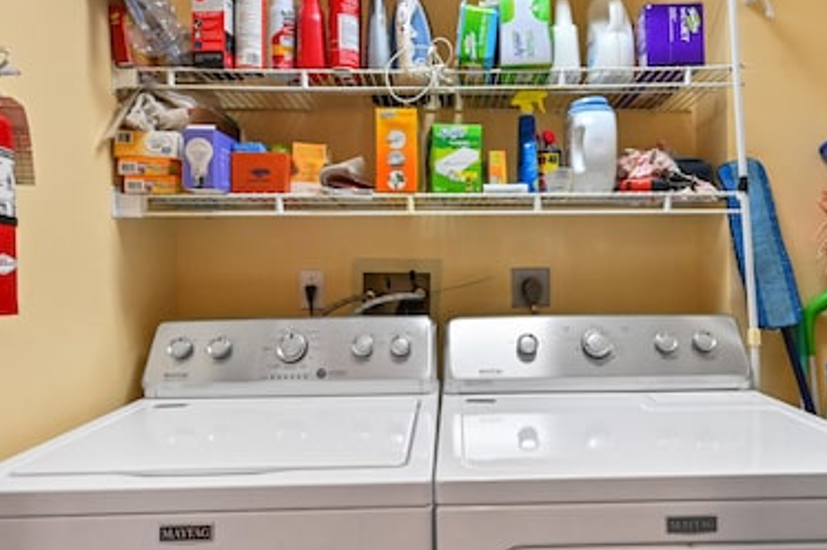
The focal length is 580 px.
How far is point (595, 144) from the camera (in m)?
1.547
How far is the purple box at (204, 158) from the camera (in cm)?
145.1
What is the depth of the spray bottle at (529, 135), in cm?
162.0
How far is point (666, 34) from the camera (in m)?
1.554
